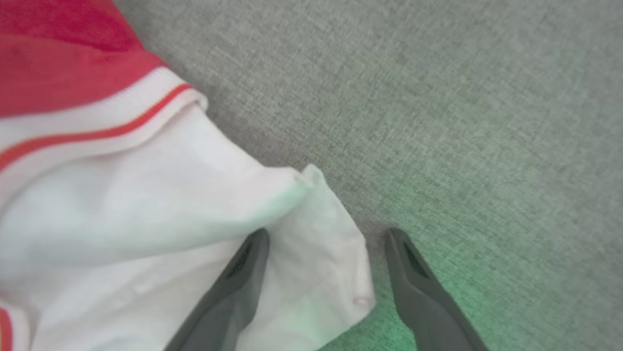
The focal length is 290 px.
depth from camera for the surface at column 422, row 96
4.2 in

Work out how far the surface at column 215, row 8 is from the camera's viewpoint.
4.0 in

For this image, determine the depth of the surface at column 292, row 41.
4.1 in

Could you estimate how far the surface at column 620, row 123 is from the camera?
4.6 in

Measure the straight-line distance from the surface at column 567, row 42 to the surface at column 215, row 8.
5.4 in

What's the camera's distance to the surface at column 358, row 139?
4.1 in

The surface at column 567, row 42 is how far from the camera?
4.5 in

